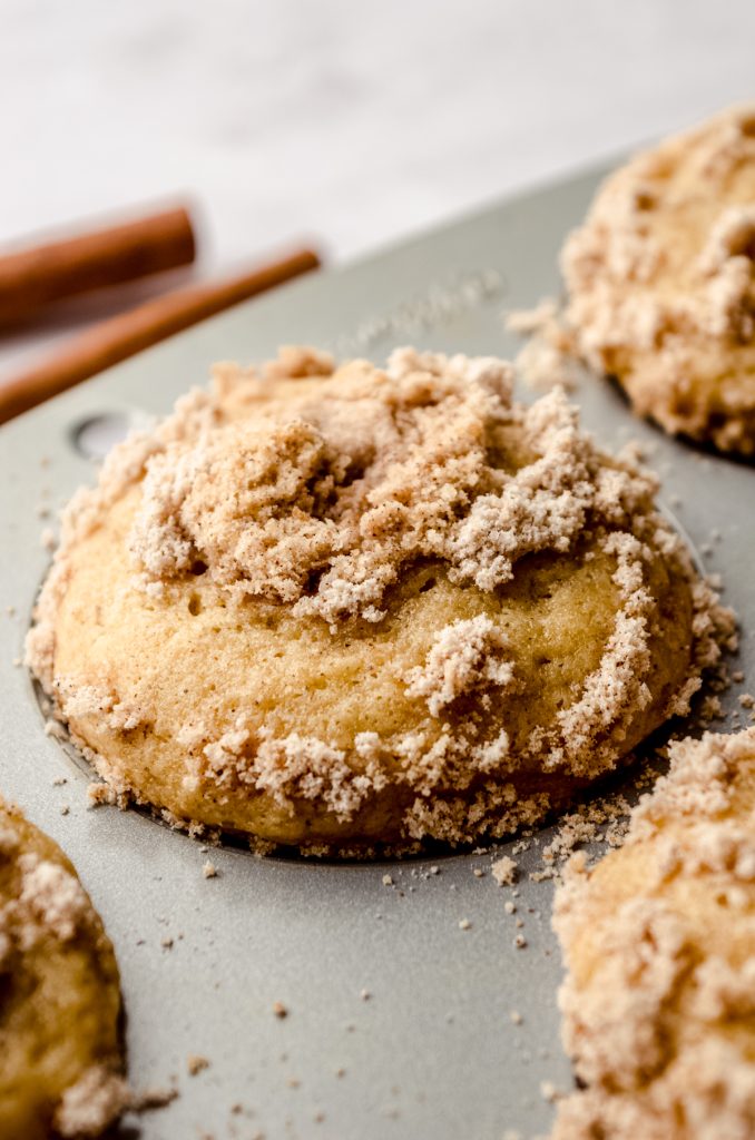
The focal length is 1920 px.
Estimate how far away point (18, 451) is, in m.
0.256
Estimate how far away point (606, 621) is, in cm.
21.2
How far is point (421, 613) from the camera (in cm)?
20.9
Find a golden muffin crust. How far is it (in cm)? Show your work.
Location: (365, 606)
Opposite edges: (40, 617), (707, 595)
Size in pixels = √((707 − 40)² + (617 − 595)²) = 667 px
Real size ≈ 7.3 cm
Depth = focal length × real size / size in pixels = 1920 × 7.3 / 667 = 21.0 cm
